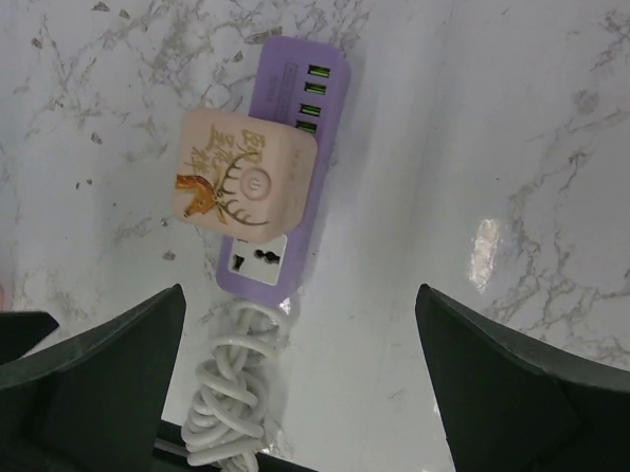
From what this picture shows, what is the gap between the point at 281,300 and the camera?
25.8cm

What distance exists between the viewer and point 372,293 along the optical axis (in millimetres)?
276

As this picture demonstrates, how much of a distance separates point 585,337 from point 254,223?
0.210 metres

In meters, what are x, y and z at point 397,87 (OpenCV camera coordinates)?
(0.050, -0.090, 0.253)

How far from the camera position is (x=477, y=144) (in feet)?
0.812

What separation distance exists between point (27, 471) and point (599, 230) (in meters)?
0.276

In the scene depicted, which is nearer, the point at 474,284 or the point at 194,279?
the point at 474,284

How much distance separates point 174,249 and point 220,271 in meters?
0.062

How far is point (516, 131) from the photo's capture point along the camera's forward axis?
242mm

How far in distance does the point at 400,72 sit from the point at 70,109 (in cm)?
24.4

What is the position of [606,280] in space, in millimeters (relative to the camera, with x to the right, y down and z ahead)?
(169, 26, 243)

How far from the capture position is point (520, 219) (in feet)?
0.814

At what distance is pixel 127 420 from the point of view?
0.331 ft

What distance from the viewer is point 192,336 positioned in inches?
12.35

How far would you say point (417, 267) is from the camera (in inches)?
10.49

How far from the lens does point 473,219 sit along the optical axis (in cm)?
25.4

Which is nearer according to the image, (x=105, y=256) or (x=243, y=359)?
(x=243, y=359)

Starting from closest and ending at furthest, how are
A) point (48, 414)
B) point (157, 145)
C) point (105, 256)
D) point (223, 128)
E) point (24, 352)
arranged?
point (48, 414)
point (223, 128)
point (24, 352)
point (157, 145)
point (105, 256)

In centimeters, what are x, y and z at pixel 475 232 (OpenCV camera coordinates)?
(9.8, -0.2, 25.5)

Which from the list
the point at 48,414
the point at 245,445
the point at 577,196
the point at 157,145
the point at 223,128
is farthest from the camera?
the point at 157,145

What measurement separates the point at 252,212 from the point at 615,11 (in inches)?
8.61

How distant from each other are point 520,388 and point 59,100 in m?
0.353

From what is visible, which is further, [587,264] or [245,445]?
[245,445]
